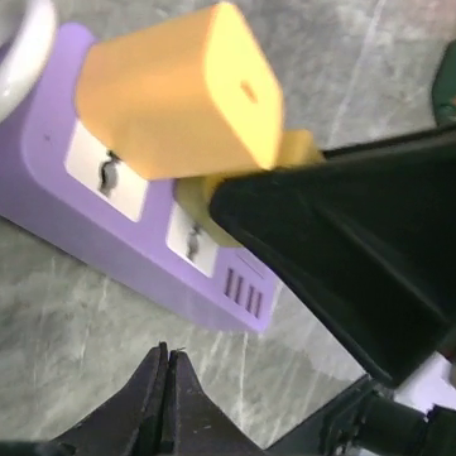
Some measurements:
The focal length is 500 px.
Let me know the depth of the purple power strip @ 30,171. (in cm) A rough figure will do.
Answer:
13
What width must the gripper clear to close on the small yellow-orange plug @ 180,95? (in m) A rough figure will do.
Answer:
0.05
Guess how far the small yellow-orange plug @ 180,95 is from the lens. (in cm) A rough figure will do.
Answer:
12
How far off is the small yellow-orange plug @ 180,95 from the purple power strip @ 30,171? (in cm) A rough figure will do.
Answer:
4
